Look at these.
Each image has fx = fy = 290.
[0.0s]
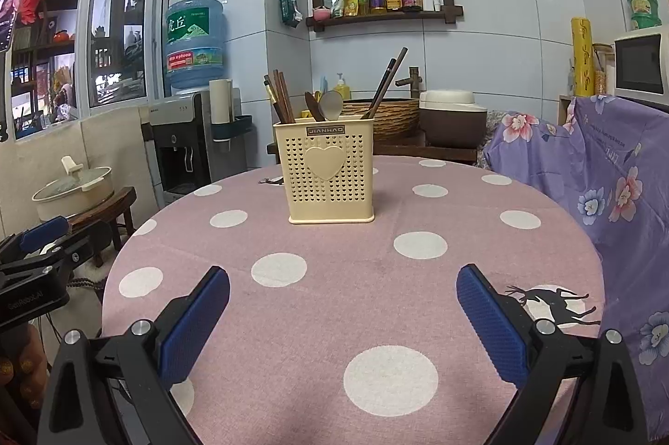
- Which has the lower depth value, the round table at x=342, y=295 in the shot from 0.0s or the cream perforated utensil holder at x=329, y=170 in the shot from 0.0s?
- The round table.
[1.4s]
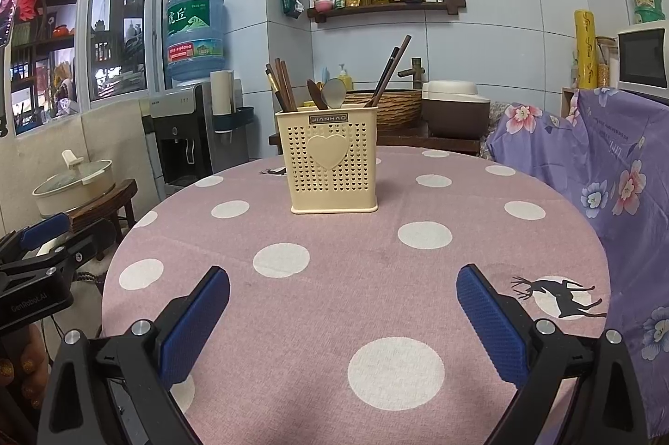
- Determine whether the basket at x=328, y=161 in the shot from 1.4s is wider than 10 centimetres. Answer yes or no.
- Yes.
